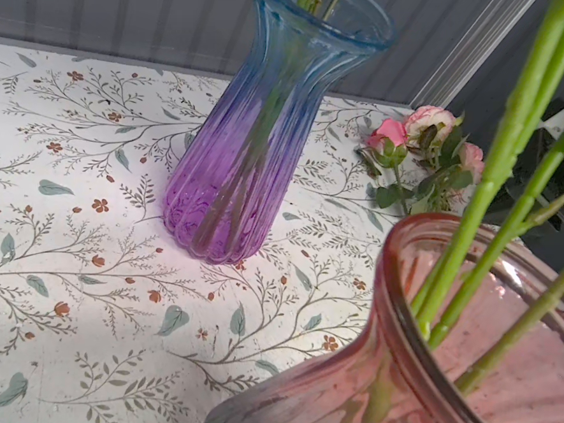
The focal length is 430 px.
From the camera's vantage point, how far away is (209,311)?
365mm

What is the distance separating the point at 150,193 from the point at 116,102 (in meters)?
0.14

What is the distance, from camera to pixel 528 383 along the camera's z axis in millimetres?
188

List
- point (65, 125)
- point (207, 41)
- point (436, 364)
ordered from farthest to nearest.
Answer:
point (207, 41)
point (65, 125)
point (436, 364)

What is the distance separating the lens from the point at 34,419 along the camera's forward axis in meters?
0.24

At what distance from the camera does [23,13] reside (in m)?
0.48

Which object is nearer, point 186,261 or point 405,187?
point 186,261

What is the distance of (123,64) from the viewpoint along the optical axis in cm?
54.4

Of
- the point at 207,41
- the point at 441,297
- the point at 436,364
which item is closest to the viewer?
the point at 436,364

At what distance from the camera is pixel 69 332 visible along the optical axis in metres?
0.29

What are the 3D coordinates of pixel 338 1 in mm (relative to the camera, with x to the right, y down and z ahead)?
(35, -139, 331)

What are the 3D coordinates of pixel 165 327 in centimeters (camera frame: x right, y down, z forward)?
(-9.6, 8.8, 33.3)

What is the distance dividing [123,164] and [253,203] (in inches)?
6.34

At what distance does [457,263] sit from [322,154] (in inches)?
18.43

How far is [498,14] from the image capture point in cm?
81.2

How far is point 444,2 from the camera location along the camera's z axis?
0.77 meters

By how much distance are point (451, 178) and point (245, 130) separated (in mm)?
382

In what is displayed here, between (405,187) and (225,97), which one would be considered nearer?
(225,97)

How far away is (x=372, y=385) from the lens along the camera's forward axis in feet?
0.54

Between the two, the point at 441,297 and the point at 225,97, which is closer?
the point at 441,297

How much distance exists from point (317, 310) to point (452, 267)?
27.8 centimetres

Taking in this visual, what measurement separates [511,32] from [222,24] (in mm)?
484

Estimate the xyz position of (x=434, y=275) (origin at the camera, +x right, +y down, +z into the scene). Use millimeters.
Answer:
(52, 22, 173)
